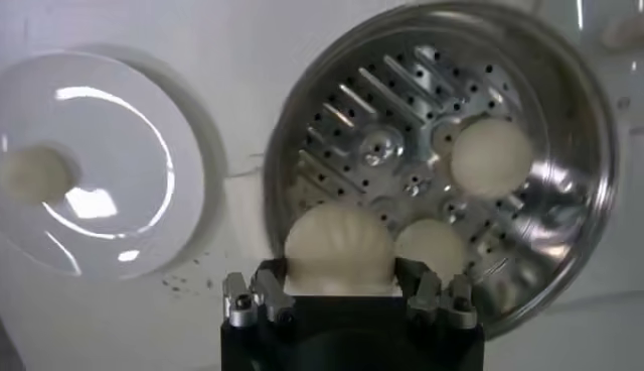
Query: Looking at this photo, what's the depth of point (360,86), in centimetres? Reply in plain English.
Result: The camera is separated from point (360,86) by 32.3 cm.
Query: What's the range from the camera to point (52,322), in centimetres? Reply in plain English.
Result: Seen from the camera, point (52,322) lies at a depth of 52.5 cm.
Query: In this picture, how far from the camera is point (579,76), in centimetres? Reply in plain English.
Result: Point (579,76) appears at a camera distance of 26.0 cm.
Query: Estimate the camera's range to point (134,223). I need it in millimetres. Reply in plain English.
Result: From where the picture was taken, point (134,223) is about 487 mm away.
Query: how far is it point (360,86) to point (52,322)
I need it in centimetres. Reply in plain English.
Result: The real-world distance between point (360,86) and point (52,322) is approximately 59.5 cm.
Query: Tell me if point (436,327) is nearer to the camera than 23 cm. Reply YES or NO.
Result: YES
